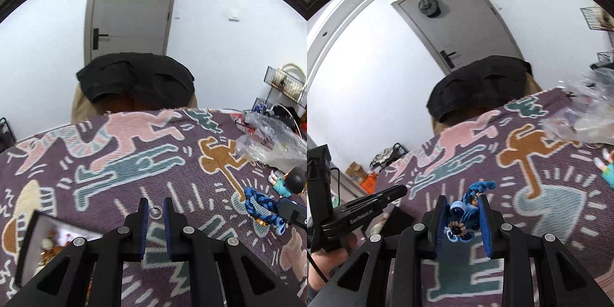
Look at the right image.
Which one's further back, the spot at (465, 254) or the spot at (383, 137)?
spot at (383, 137)
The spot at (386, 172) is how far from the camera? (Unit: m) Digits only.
0.562
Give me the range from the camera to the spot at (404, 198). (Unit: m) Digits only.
0.377
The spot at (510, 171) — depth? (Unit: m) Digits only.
0.256
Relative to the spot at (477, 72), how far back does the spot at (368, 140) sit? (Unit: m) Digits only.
1.329
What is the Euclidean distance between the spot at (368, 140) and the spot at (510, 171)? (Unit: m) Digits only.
2.225
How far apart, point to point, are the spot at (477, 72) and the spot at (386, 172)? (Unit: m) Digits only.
0.581
